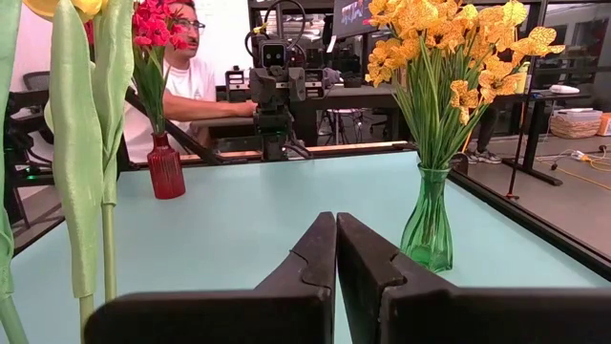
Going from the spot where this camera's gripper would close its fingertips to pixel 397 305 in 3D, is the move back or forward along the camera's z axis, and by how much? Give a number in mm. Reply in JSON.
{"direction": "back", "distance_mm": 57}

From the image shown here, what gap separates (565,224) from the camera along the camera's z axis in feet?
7.233

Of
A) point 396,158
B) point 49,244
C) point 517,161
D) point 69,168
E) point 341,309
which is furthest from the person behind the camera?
point 517,161

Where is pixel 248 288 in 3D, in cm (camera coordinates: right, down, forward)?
(-7.2, 13.3, 35.6)

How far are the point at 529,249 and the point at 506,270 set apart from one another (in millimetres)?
68

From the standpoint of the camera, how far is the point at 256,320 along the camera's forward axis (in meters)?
0.035

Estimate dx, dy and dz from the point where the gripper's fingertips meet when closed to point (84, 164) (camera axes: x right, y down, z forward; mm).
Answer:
(-102, -21, 15)

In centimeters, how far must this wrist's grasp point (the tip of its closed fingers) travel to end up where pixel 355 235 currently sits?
2.5

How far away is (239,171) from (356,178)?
0.891 ft

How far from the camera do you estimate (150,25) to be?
470 millimetres

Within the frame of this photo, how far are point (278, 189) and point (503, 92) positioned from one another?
0.444 m

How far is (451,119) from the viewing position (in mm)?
307

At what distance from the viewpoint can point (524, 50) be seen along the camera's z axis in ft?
0.767

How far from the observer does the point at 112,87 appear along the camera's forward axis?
14.6cm

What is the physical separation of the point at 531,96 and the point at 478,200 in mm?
2792

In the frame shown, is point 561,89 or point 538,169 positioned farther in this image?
point 538,169

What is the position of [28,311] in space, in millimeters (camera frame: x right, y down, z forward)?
(-306, 151, 333)

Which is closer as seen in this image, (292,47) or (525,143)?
(292,47)

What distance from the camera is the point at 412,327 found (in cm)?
4.7

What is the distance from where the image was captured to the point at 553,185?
282.7 cm

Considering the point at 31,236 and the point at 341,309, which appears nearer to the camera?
the point at 341,309

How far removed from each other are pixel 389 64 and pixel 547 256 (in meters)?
0.323

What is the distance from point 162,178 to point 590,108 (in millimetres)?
5451

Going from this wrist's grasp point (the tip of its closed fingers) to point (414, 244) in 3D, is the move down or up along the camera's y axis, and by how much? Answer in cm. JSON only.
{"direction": "down", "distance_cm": 6.9}

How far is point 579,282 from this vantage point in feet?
1.156

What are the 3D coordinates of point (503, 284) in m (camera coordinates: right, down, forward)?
(0.220, 0.128, 0.353)

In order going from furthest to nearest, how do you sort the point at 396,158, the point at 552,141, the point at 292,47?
the point at 552,141 → the point at 396,158 → the point at 292,47
